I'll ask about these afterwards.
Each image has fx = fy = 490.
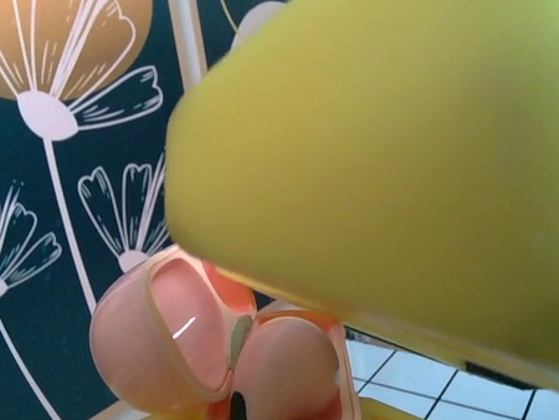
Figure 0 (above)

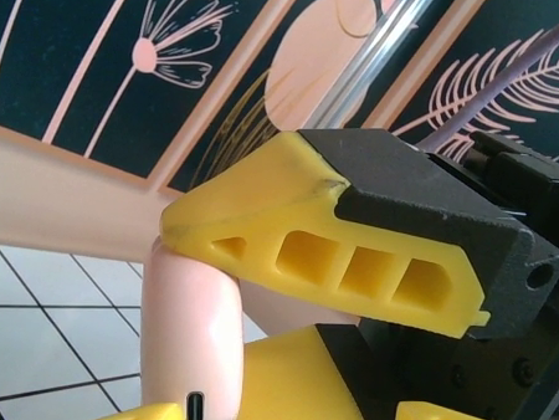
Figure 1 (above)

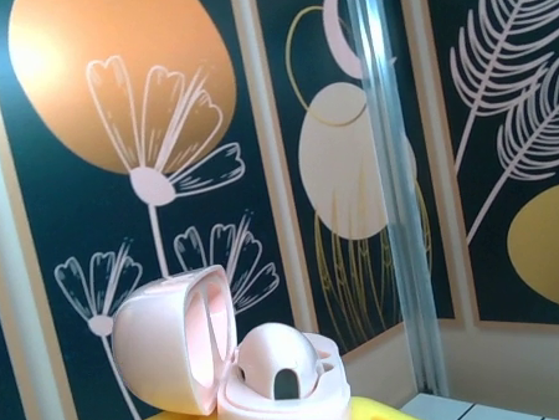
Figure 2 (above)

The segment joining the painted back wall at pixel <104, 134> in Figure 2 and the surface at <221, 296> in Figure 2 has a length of 47 centimetres.
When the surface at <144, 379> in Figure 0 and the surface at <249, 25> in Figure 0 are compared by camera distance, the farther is the surface at <249, 25> in Figure 0.
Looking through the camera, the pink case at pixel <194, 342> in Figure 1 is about 9 centimetres away.
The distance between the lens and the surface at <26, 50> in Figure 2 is 48 centimetres.
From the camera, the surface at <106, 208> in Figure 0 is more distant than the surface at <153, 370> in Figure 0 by 44 centimetres.
